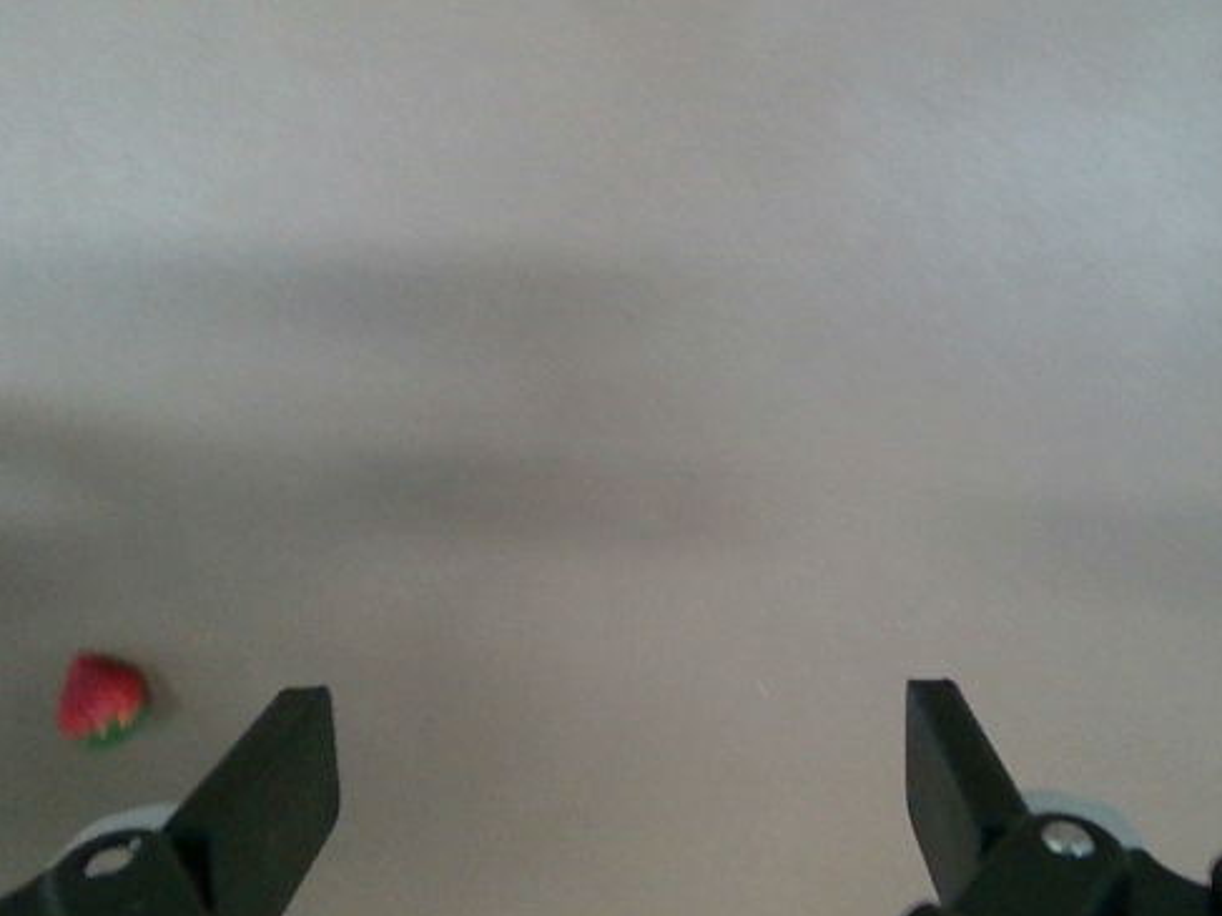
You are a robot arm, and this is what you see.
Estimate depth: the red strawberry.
40.5 cm.
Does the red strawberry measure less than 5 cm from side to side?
Yes.
